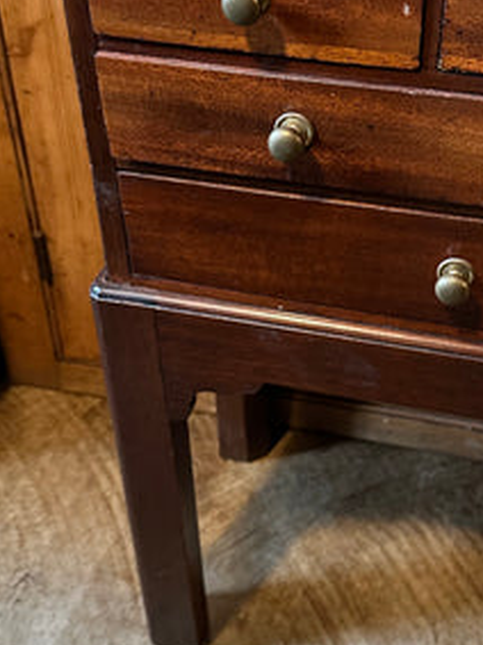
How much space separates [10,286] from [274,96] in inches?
33.2

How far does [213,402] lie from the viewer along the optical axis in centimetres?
157

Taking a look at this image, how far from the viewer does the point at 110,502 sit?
4.76 feet

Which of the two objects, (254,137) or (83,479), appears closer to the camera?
(254,137)

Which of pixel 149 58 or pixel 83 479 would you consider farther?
pixel 83 479

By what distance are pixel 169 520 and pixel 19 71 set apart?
609 mm

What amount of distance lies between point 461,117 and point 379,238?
5.2 inches

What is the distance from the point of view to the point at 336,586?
4.34 ft

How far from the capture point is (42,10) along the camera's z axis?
128 cm

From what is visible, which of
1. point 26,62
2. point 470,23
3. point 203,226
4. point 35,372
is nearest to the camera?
point 470,23

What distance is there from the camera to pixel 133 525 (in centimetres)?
115

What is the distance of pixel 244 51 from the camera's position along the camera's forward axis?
0.78 metres

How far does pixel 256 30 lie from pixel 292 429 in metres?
0.88

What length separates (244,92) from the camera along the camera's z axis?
801mm

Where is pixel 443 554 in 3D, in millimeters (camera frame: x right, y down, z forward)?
(264, 304, 1349)

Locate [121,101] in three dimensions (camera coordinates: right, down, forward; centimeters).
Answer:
(-10, -18, 84)

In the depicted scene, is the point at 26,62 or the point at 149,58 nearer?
the point at 149,58

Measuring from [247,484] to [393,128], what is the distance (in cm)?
79

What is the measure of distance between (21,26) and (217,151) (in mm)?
572

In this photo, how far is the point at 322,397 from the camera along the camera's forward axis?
59.6 inches

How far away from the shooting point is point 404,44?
2.43ft

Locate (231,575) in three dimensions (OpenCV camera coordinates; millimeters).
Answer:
(-11, 322, 1348)

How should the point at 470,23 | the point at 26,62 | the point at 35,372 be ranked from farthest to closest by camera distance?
1. the point at 35,372
2. the point at 26,62
3. the point at 470,23
